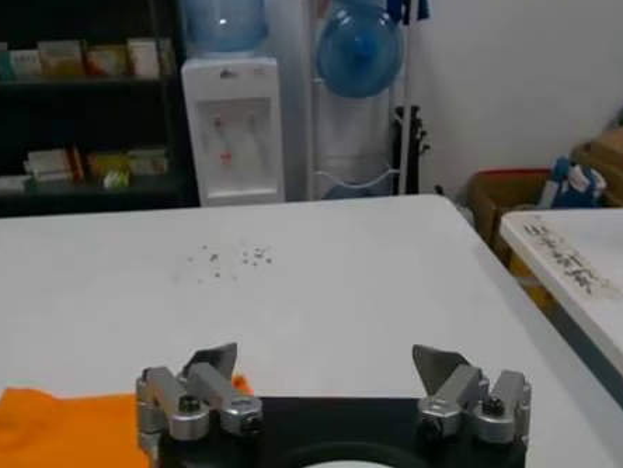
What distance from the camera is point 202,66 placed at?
141.0 centimetres

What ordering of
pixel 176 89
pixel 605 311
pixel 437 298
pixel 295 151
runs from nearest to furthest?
pixel 605 311
pixel 437 298
pixel 176 89
pixel 295 151

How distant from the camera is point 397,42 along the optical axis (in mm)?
1405

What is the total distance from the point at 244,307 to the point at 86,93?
1.606 m

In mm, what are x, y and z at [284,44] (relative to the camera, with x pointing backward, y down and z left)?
(-1764, -715, 105)

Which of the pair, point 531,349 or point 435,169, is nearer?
point 531,349

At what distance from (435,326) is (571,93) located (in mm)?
1892

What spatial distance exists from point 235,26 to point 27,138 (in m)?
0.980

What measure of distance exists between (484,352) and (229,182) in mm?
1309

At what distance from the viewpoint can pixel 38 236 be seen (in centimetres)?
62.3

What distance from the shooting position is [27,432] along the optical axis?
0.330 m

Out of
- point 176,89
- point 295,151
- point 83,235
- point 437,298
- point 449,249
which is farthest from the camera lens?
point 295,151

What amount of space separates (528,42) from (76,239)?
1.839 meters

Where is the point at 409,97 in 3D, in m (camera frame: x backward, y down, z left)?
(-1.541, -0.448, -0.321)

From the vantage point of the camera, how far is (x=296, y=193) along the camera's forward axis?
204.1 cm

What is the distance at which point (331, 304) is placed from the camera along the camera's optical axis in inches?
18.67

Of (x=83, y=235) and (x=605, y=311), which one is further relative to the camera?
(x=83, y=235)

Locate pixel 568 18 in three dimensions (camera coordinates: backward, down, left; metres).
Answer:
(-1.796, -0.820, -0.985)

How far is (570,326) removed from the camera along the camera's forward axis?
1.422 feet

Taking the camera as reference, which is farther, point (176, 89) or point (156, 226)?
point (176, 89)

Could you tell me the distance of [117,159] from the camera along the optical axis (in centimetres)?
177.1

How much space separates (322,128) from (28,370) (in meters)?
1.645

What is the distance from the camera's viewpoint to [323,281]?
0.511 meters
